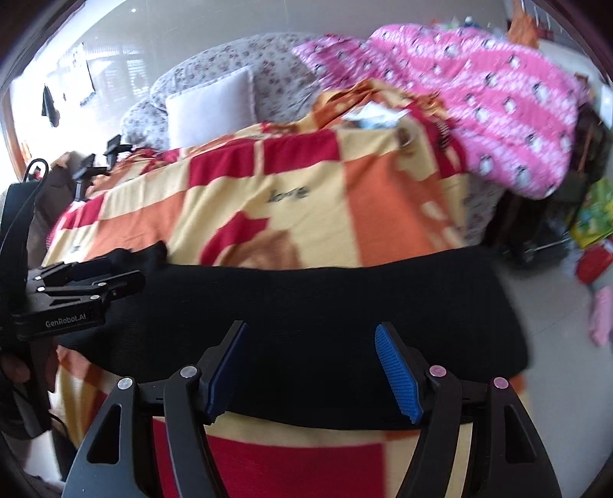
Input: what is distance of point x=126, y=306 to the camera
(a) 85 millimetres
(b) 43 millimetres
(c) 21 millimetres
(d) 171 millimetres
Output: d
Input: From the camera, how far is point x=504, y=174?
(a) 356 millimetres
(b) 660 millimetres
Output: a
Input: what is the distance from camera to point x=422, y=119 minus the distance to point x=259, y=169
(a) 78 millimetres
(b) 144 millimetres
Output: a
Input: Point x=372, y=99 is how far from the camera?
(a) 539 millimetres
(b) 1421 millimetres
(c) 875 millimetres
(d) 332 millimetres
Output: a
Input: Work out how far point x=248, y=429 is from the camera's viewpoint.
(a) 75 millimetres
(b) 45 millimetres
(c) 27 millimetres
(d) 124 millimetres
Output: d
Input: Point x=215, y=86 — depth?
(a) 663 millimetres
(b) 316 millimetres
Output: a
